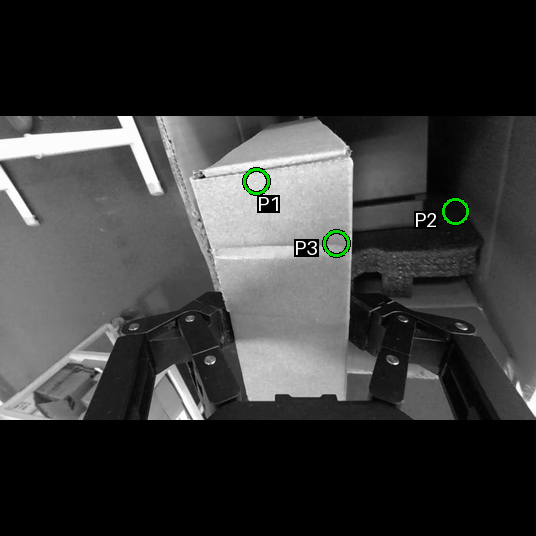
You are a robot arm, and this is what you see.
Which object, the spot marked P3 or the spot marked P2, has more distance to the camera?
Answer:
spot marked P2
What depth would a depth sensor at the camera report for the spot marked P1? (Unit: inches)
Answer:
3.9
